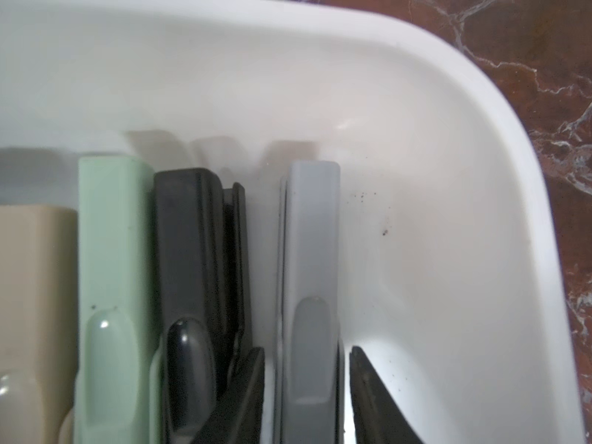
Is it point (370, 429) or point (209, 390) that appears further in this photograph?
point (209, 390)

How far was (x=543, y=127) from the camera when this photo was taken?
163 mm

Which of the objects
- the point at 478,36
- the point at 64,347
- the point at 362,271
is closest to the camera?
the point at 64,347

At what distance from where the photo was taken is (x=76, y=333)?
0.280ft

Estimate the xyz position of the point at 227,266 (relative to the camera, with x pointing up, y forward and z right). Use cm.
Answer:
(-1.6, 9.6, -2.6)

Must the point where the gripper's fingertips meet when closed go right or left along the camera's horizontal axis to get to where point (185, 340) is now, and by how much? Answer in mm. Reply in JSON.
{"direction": "left", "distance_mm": 41}

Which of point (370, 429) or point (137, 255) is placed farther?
point (137, 255)

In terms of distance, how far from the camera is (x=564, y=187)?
16.0cm

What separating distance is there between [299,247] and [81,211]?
0.243 ft

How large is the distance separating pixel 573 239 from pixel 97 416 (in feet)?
0.859

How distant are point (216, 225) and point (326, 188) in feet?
0.138

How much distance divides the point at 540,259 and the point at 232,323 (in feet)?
0.330

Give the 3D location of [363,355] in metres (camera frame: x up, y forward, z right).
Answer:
(-0.044, 0.087, 0.024)

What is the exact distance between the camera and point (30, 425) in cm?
8.0

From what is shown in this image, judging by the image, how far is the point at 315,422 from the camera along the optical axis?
3.30 inches

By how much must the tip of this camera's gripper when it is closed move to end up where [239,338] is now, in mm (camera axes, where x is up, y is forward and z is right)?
(8, 1, -25)

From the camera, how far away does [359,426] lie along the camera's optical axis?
79 millimetres

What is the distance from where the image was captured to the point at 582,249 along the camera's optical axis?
0.156 meters

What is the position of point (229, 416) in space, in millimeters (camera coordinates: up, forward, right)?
(-47, 65, -17)

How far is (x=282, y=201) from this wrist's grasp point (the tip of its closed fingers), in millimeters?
62

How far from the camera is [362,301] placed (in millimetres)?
130

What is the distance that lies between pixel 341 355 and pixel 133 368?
0.233 ft

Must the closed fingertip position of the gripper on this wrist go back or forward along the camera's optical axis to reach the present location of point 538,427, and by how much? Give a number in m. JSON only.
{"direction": "back", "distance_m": 0.030}

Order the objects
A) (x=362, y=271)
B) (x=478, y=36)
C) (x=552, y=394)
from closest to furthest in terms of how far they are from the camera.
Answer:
(x=552, y=394) < (x=362, y=271) < (x=478, y=36)

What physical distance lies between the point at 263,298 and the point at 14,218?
92 millimetres

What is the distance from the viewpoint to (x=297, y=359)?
87 millimetres
